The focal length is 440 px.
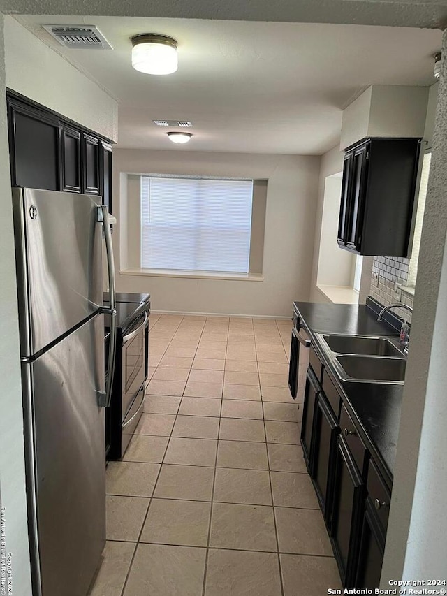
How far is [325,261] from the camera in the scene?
19.8 feet

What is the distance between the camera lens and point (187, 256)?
698cm

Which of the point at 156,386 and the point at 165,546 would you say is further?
the point at 156,386

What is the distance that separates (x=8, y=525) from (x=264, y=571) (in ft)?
4.30

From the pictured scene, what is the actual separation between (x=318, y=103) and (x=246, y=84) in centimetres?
69

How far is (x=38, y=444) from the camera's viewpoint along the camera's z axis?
134 centimetres

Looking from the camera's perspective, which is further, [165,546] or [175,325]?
[175,325]

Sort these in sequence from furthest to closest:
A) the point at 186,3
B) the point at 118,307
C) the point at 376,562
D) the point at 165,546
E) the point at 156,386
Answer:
the point at 156,386, the point at 118,307, the point at 165,546, the point at 376,562, the point at 186,3

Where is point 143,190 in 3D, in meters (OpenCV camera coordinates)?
(-1.23, -1.65, 6.77)

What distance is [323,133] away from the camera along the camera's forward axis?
449 cm

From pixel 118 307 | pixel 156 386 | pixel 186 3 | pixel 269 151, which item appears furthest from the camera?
pixel 269 151

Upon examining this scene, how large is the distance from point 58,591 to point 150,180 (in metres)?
5.95

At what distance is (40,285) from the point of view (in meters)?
1.29

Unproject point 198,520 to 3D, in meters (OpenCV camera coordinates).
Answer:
(-0.13, 1.20, 2.37)

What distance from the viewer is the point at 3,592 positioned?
124 cm

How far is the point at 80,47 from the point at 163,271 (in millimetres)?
4751

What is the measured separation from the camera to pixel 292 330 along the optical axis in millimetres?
3572

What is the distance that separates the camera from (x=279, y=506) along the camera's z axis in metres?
2.50

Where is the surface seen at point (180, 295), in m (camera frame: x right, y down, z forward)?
(-0.67, -0.04, 6.82)

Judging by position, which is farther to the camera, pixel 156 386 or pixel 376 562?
pixel 156 386

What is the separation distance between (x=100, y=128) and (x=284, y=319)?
4.31 metres

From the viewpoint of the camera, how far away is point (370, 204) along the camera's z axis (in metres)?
2.94

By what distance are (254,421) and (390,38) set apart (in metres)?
2.68
